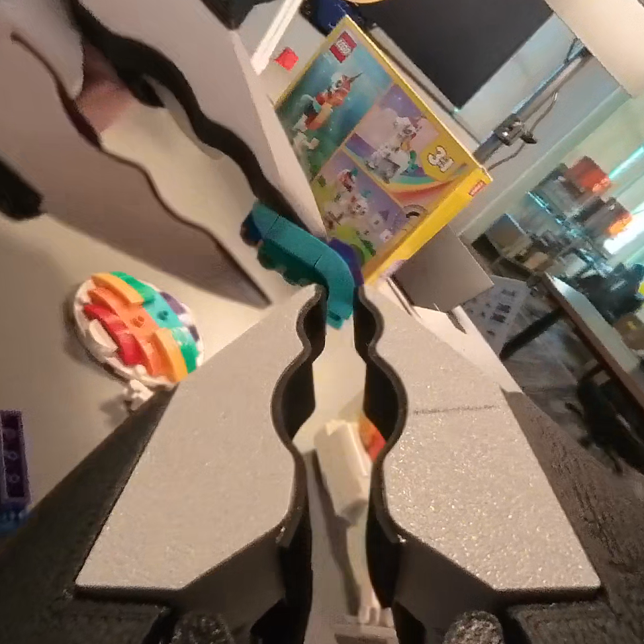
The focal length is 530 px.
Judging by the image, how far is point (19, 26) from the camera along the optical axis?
0.504ft

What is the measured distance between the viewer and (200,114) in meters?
0.148

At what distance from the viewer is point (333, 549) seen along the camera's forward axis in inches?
9.59

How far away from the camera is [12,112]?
0.452 ft

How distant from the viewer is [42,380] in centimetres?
20.1

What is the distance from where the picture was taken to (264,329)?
11.4 cm
